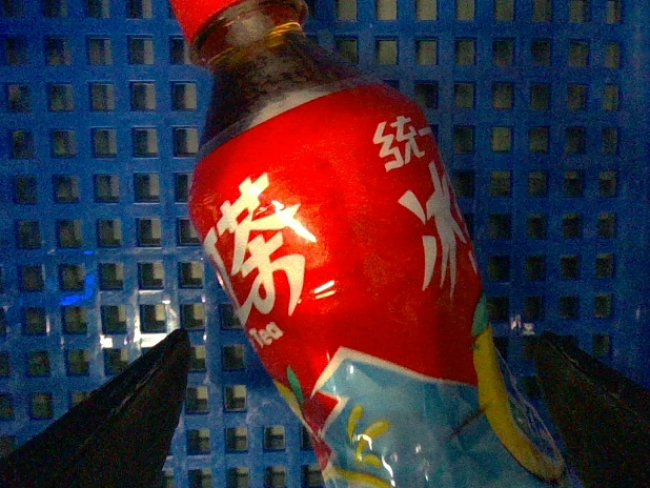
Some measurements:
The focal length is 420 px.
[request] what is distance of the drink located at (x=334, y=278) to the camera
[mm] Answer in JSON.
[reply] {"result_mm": 81}
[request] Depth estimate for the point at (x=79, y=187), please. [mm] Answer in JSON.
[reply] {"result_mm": 143}
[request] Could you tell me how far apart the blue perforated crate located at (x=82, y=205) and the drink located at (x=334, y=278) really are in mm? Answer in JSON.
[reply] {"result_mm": 107}
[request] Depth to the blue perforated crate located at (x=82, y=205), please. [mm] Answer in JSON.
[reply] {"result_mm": 143}
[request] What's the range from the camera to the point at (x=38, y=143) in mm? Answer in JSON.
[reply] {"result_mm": 141}
